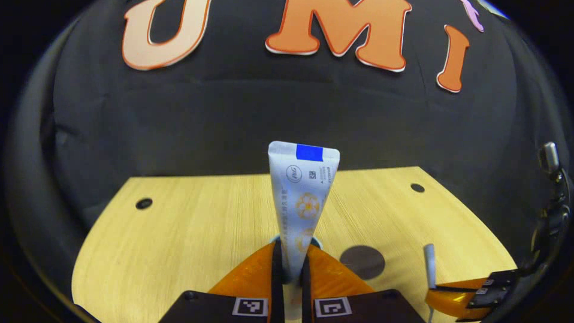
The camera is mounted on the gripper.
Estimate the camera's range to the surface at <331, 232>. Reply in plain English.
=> In this image, the depth of the surface at <331, 232> is roughly 15.8 inches.
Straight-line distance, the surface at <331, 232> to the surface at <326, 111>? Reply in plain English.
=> In the real scene, the surface at <331, 232> and the surface at <326, 111> are separated by 13.7 inches, point to point.
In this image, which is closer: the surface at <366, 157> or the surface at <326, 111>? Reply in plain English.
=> The surface at <366, 157> and the surface at <326, 111> differ in depth, and the closer of them is the surface at <326, 111>.
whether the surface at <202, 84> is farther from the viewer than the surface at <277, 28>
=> Yes.
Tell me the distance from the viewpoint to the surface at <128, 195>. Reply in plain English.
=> Looking through the camera, the surface at <128, 195> is about 17.9 inches away.
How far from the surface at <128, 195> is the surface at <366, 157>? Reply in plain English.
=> Taking depth into account, the surface at <366, 157> and the surface at <128, 195> are 32.2 inches apart.
